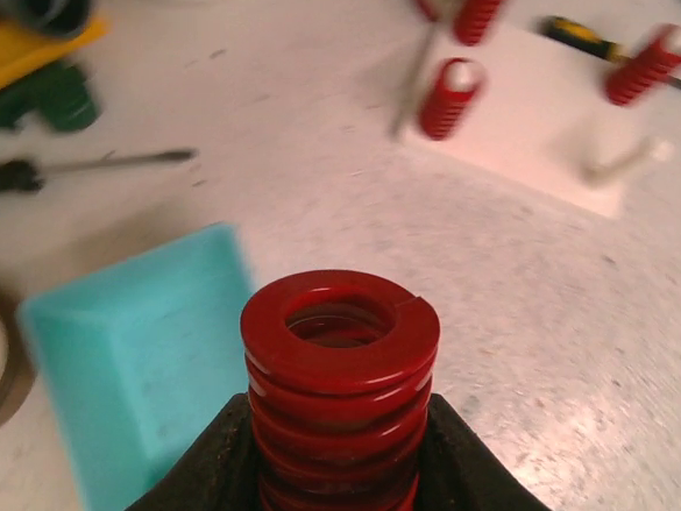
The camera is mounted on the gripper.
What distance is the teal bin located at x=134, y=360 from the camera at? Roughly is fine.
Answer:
Approx. 28 cm
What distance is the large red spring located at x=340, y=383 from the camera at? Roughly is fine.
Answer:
Approx. 7 cm
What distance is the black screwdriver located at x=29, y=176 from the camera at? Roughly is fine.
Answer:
Approx. 29 cm
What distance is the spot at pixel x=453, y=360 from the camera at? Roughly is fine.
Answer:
Approx. 30 cm
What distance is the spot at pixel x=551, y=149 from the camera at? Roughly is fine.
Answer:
Approx. 34 cm
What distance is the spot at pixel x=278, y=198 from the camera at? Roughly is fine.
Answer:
Approx. 31 cm
